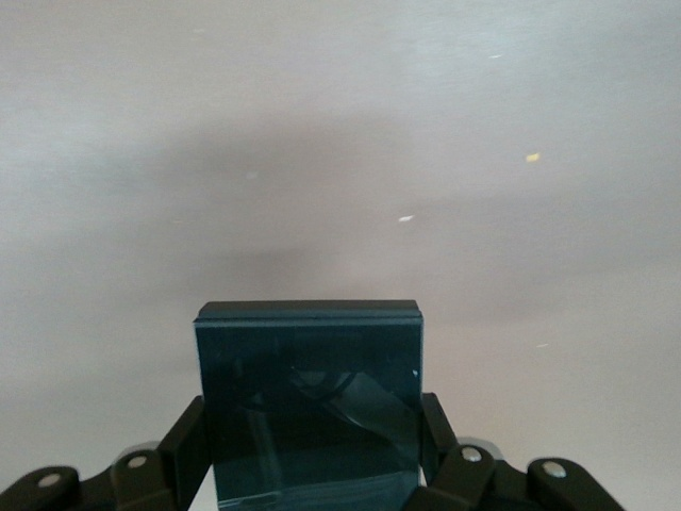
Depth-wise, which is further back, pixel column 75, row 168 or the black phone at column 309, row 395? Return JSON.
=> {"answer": "pixel column 75, row 168"}
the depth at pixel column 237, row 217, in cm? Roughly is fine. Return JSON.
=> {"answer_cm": 26}
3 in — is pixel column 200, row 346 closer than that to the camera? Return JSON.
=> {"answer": false}
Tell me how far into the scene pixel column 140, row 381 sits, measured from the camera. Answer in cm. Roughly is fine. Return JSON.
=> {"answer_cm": 30}
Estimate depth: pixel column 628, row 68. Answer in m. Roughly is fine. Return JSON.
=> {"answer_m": 0.23}
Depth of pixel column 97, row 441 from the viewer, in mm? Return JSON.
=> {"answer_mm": 323}
